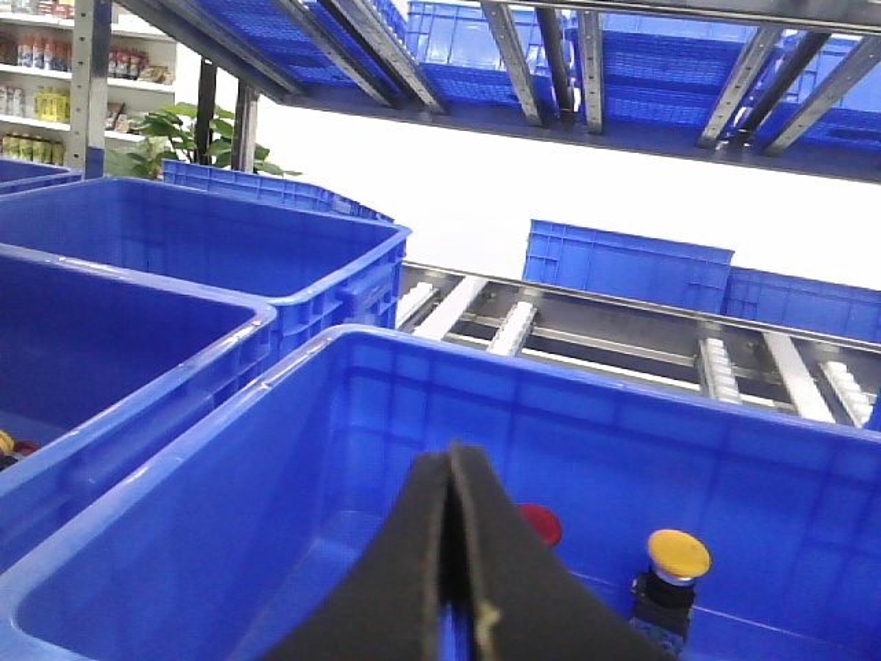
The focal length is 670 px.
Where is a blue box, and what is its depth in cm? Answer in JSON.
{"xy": [677, 274], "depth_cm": 106.3}
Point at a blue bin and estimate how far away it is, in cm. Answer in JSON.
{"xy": [209, 554], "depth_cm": 34.9}
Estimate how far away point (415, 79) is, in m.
1.246
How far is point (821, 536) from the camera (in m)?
0.424
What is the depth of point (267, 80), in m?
1.421
